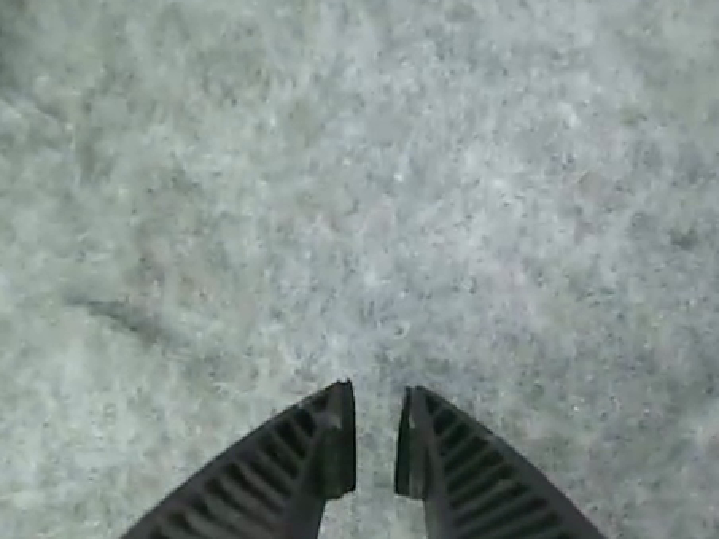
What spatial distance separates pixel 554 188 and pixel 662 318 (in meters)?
0.035

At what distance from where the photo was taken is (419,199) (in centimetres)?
14.8

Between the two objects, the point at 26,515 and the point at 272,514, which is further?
the point at 26,515

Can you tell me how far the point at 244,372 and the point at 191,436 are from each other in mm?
16

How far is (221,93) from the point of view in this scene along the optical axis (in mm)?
152

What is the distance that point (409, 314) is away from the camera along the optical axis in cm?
14.6

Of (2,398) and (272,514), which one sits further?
(2,398)

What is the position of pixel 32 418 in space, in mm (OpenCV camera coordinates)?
(-64, 30, 146)

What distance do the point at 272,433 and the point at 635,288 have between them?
80mm

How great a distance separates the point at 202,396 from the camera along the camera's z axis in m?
0.145

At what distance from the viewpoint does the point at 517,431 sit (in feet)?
0.469

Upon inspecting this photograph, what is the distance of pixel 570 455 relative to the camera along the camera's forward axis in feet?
0.466

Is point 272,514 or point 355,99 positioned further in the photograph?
point 355,99

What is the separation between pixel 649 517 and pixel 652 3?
0.107m

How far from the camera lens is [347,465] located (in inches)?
4.76

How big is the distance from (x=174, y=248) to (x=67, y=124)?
3.3cm

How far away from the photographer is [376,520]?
0.141m

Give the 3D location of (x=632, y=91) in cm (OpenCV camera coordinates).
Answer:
(5.8, -3.8, 15.0)

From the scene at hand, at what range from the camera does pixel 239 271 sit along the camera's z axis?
14.8 cm

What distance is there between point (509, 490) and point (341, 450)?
0.030m

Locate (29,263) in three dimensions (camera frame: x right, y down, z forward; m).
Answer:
(-0.066, -0.001, 0.149)
